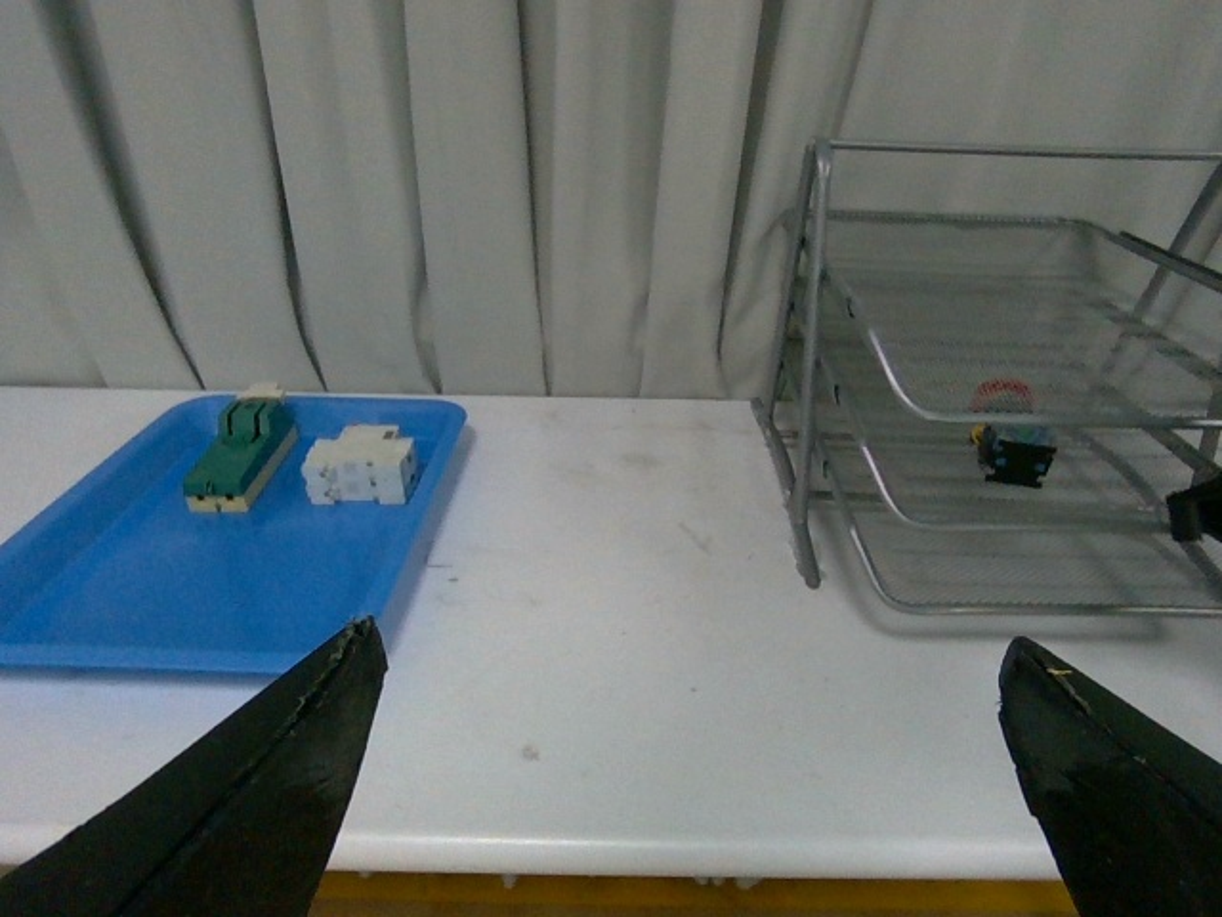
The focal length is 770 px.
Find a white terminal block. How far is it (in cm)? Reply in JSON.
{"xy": [361, 469], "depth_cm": 56.6}
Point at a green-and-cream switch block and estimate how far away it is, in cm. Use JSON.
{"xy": [239, 451], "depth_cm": 59.1}
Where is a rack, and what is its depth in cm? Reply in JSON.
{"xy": [810, 362], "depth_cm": 48.4}
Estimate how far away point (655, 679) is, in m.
0.445
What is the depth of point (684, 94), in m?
0.574
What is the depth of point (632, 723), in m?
0.417
